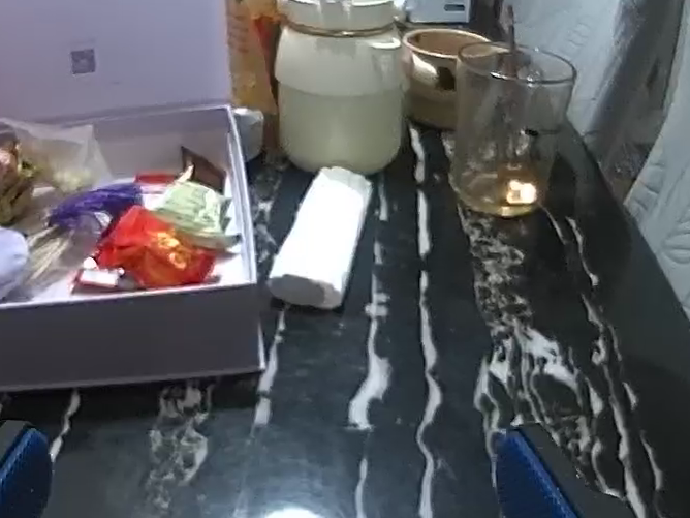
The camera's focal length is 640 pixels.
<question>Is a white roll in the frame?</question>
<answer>yep</answer>
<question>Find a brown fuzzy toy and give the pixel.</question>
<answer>no brown fuzzy toy visible</answer>
